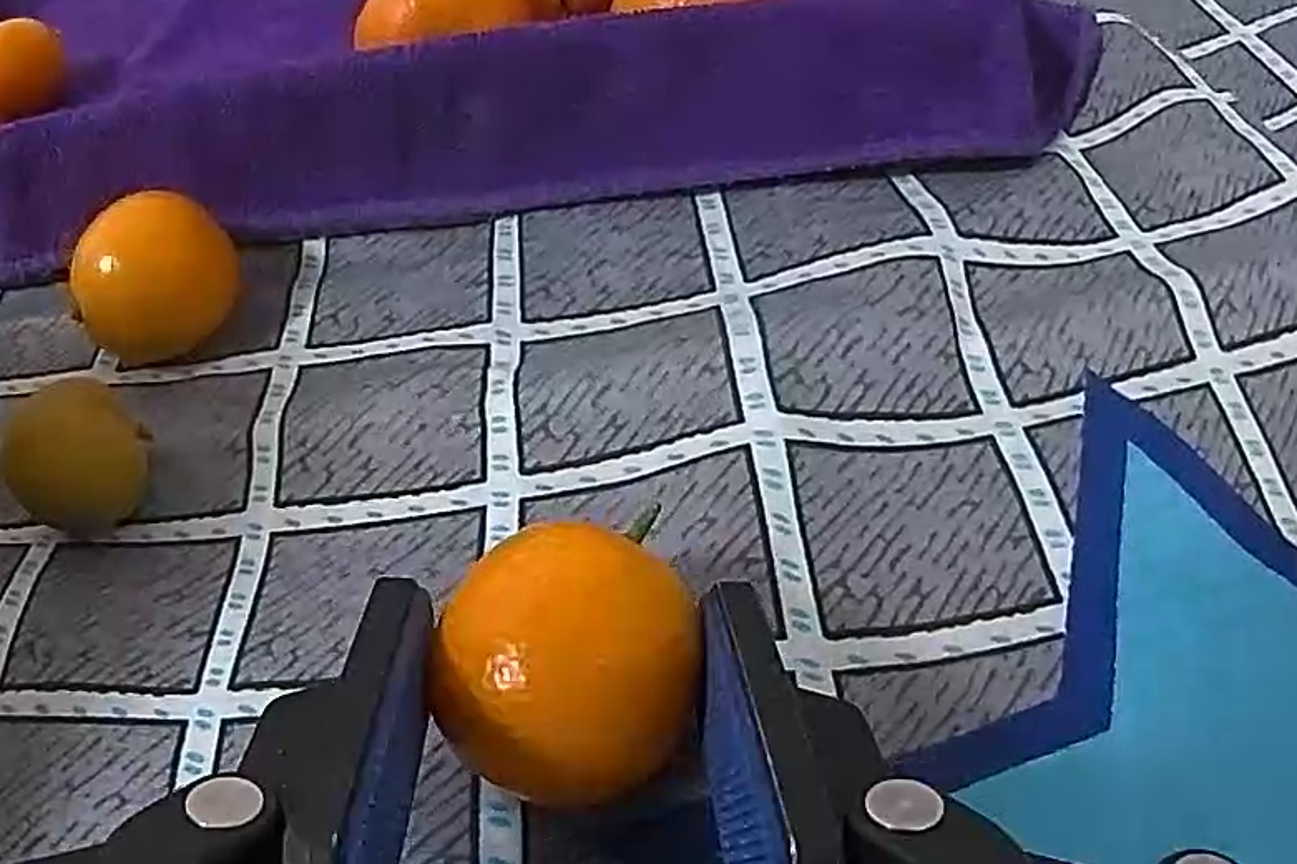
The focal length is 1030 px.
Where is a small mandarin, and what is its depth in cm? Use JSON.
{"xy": [567, 662], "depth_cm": 10.4}
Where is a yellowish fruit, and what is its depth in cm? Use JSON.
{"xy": [77, 454], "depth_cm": 15.7}
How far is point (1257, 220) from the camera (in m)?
0.17
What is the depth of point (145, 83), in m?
0.27
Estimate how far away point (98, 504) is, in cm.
15.8
